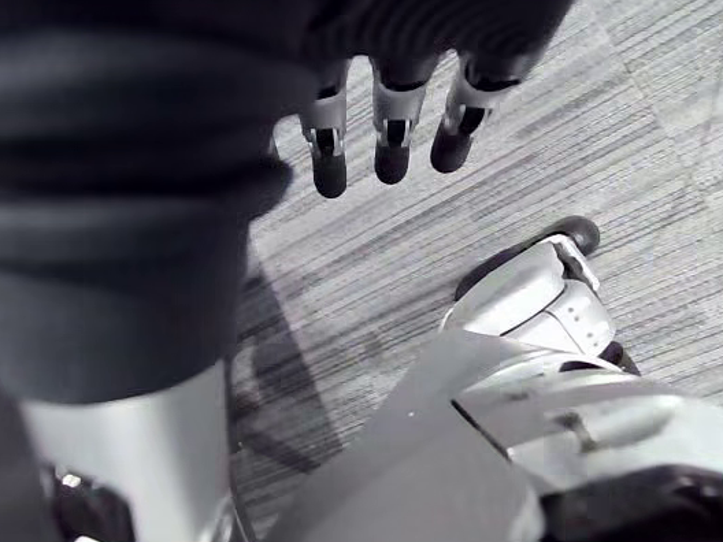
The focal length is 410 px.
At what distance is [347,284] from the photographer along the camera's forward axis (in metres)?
0.61

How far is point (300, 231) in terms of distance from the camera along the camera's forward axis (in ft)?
2.06

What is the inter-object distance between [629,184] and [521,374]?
431 mm

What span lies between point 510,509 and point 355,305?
50.6 centimetres

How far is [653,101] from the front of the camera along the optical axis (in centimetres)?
49.1

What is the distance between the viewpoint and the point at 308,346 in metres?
0.63

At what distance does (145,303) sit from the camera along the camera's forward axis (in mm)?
55

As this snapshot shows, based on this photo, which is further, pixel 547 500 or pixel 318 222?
pixel 318 222

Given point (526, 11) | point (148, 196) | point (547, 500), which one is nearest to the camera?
point (148, 196)

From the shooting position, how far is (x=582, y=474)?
0.350ft

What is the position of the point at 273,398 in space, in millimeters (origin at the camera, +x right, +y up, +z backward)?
(-142, -205, -654)

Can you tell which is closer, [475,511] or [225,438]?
[225,438]

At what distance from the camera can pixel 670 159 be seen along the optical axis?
0.49m

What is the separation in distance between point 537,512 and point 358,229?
1.686 feet

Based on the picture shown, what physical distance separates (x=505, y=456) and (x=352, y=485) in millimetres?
47

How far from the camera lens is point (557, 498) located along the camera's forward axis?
0.10m

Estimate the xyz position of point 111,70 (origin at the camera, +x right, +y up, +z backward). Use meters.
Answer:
(-0.026, 0.021, -0.042)

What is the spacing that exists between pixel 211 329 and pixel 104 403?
0.060 feet

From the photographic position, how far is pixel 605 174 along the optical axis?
0.51 metres

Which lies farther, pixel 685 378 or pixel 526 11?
pixel 685 378

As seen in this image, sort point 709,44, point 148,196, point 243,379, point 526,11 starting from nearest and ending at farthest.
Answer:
point 148,196 < point 526,11 < point 709,44 < point 243,379

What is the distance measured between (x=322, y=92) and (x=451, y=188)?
461 millimetres

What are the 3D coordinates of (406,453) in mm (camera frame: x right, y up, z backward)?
(15, -60, -137)
